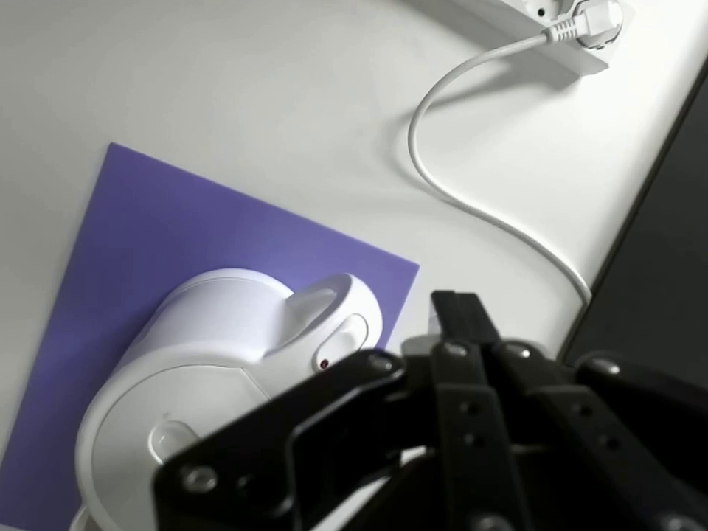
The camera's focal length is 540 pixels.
point-to-point distance pixel (550, 73)–the handle located at (363, 299) (centimeters):
26.6
distance from camera to the handle located at (363, 299) (centimeters):
30.4
lens-to-pixel (135, 442) distance (centimeters):
26.1
lens-to-pixel (478, 37) distance (centimeters):
42.3
pixel (550, 73) distance from viewpoint (centimeters):
43.5
pixel (175, 271) z distance from camera (centimeters):
42.8
pixel (22, 101) distance from viewpoint (centimeters):
39.5
pixel (36, 355) range from camera (centimeters):
42.8
